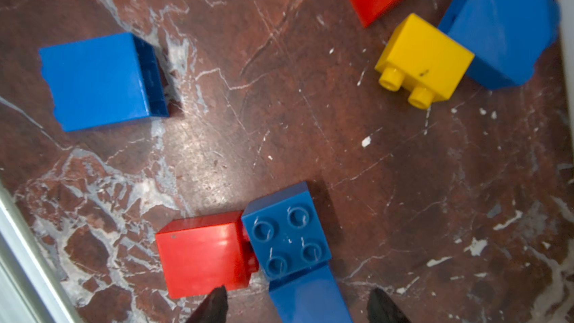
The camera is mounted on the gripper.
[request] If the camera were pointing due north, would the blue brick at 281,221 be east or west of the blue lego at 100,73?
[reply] east
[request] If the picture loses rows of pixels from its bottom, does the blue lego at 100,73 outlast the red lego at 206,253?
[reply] yes
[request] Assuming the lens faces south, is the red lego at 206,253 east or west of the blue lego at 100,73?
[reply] west
